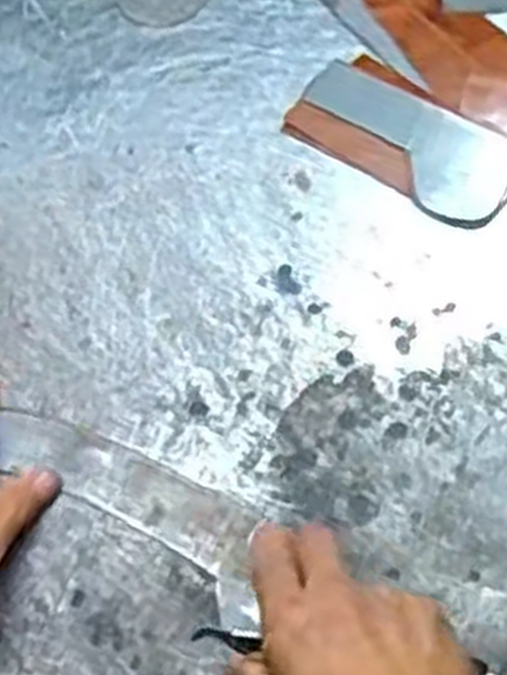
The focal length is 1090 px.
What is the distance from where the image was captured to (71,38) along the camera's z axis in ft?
2.419

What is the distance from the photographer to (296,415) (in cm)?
60.7

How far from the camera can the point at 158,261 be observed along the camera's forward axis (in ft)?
2.154

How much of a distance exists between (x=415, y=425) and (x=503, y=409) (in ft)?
0.160

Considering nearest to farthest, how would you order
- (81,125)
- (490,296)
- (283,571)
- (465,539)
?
(283,571) < (465,539) < (490,296) < (81,125)

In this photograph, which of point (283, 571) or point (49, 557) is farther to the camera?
point (49, 557)

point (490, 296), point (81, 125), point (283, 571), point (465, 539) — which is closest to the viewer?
point (283, 571)

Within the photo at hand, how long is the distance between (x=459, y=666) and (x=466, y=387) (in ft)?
0.575

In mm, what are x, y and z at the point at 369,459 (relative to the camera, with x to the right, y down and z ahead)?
(63, 65, 593)

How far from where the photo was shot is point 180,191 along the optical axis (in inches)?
26.59

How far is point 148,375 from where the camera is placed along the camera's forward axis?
627 mm

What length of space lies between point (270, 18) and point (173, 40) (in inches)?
2.67

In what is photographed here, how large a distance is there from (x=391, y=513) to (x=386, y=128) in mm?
244

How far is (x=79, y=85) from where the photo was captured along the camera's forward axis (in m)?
0.717

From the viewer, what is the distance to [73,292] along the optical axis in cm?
65.1

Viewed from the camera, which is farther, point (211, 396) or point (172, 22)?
point (172, 22)

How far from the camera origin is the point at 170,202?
26.50 inches

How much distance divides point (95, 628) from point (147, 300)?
184 millimetres

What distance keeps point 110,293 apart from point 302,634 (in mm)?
257

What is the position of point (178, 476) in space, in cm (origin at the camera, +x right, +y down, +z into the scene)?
(-4.0, 7.4, 59.9)

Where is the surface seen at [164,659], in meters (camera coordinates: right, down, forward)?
(-0.043, 0.158, 0.562)

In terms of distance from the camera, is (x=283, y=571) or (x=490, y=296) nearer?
(x=283, y=571)

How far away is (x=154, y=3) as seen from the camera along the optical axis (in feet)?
2.425
